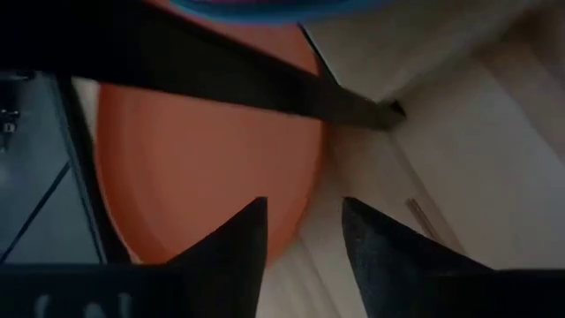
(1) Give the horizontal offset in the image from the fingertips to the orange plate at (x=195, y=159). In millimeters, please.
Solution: 67 millimeters left
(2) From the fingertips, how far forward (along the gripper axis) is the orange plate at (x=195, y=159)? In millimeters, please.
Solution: roughly 74 millimeters
